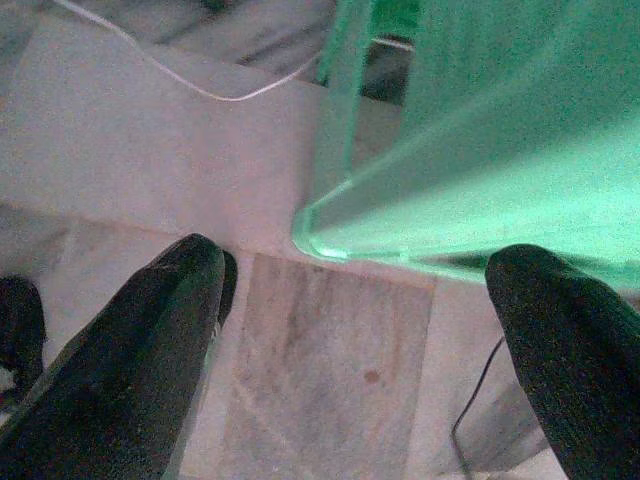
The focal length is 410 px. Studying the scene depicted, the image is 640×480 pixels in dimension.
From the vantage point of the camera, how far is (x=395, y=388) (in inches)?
26.68

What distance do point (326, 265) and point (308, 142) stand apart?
0.20 meters

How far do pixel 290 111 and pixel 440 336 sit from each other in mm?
455

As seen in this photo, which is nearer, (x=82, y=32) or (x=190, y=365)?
(x=190, y=365)

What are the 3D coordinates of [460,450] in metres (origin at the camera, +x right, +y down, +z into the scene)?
(0.238, 0.367, 0.690)

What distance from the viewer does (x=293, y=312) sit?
66.1cm

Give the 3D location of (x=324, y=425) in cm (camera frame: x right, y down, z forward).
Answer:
(0.5, 31.2, 66.3)

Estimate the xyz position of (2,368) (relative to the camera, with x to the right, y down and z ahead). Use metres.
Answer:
(-0.460, 0.192, 0.583)

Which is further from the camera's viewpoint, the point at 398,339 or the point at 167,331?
the point at 398,339

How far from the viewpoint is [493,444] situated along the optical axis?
0.70 m

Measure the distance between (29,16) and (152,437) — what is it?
78.0 cm

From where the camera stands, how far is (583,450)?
0.07m

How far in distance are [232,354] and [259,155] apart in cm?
32.4

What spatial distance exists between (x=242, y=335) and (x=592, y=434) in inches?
24.58

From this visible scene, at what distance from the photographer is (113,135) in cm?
63.1

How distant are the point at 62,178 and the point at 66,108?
10.8 centimetres

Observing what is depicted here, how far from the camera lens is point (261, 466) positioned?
2.141 feet

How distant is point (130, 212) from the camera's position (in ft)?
2.08

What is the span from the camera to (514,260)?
9.2 centimetres

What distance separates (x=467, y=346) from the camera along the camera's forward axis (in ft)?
2.28

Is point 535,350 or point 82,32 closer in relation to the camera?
point 535,350
